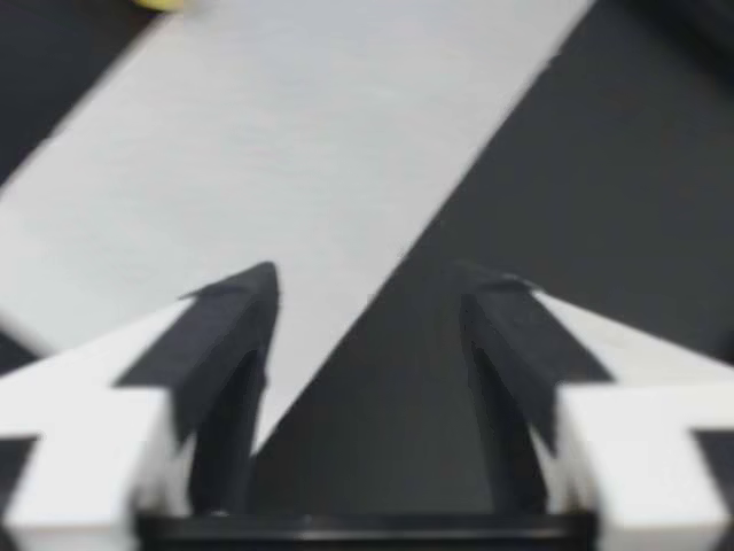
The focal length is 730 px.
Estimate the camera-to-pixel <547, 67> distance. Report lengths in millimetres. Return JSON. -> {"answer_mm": 354}
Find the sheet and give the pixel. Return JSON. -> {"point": [286, 148]}
